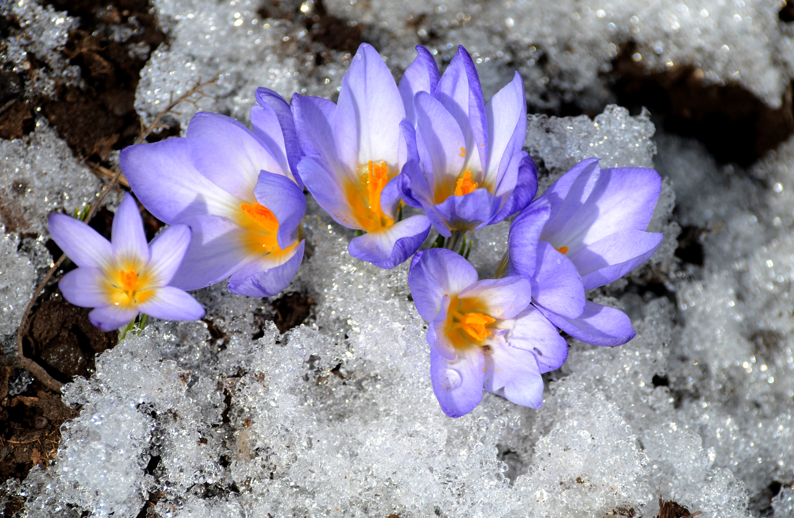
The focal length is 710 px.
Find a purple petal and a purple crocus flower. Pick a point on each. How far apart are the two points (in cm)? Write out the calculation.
Purple petal: at (465, 105), depth ≈ 18.1 cm
Purple crocus flower: at (360, 159), depth ≈ 18.7 cm
Offset in the image plane ≈ 3.0 cm
Depth offset = 18.7 − 18.1 = 0.6 cm
Total distance = √(offset in the image plane² + depth offset²) = √(3.0² + 0.6²) = 3.1 cm
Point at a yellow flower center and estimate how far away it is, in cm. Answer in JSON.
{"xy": [369, 196], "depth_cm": 18.7}
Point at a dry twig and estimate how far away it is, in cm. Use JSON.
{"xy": [93, 209], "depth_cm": 20.9}
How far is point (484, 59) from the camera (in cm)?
27.1
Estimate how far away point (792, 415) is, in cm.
24.4
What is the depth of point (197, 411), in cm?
19.6
